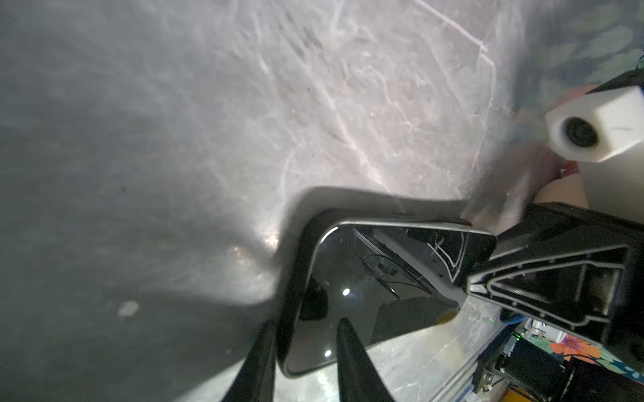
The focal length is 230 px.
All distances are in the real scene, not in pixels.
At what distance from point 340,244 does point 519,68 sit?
7.11 inches

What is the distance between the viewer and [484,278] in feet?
0.507

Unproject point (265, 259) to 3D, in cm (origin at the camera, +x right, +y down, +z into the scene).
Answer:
(-1.7, 2.0, 8.6)

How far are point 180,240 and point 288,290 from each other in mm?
46

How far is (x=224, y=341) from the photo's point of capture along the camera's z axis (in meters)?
0.087

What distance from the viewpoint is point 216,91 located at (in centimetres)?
6.2

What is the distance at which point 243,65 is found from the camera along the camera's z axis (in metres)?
0.063

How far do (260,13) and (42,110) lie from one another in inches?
2.13

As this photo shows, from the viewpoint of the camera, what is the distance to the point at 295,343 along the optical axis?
0.293 feet

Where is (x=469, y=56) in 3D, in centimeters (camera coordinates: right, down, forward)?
(8.6, -7.4, 12.0)

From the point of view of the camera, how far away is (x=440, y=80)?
11.3 centimetres

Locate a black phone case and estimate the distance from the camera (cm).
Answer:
[296, 264], 9.2 cm

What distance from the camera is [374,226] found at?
96 millimetres

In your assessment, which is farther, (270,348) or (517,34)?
(517,34)

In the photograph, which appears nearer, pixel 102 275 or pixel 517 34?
pixel 102 275

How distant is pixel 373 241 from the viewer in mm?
98

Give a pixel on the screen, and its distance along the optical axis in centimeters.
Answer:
[348, 278], 9.6 centimeters

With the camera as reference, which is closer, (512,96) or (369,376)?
(369,376)
